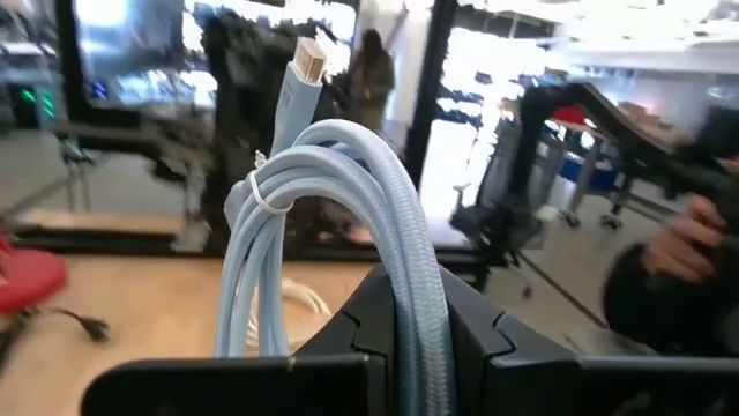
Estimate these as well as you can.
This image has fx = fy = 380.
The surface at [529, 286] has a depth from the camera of 2.59 meters.
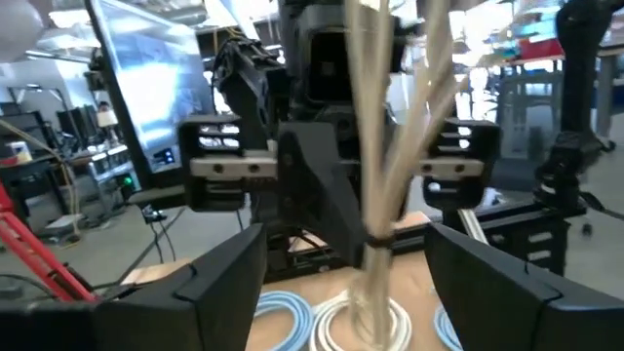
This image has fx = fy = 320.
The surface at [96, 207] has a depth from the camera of 4.05 meters.
